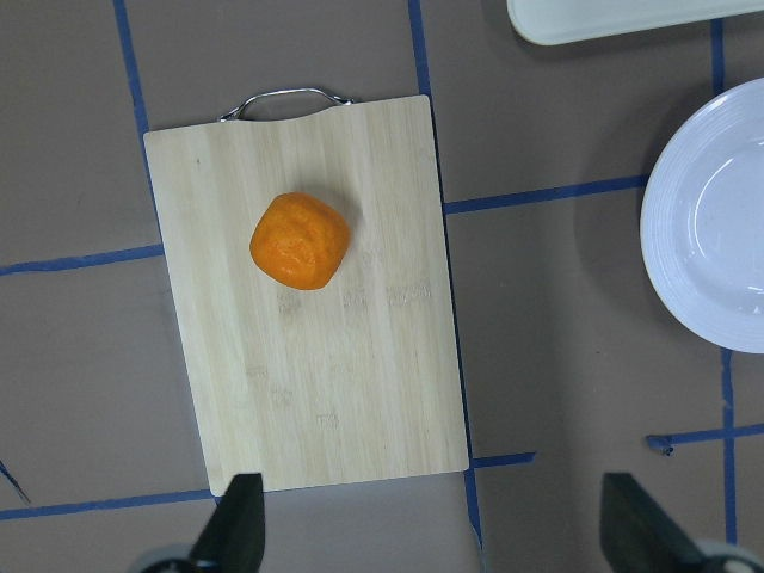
Q1. How far away is the orange at (301,238) from the hand's fingertips?
A1. 270 mm.

